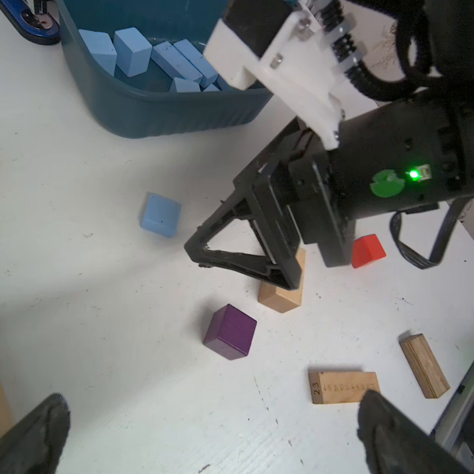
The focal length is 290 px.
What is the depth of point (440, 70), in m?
0.12
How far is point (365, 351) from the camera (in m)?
0.32
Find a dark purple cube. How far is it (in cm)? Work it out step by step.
Pixel: (230, 333)
Opposite edges: (219, 353), (243, 313)
Apparent size = √((243 - 219)² + (353 - 313)²) = 47 px
Real size ≈ 3.6 cm
Distance = focal length · real size / apparent size = 290 · 3.6 / 47 = 22.2 cm
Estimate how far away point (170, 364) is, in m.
0.23
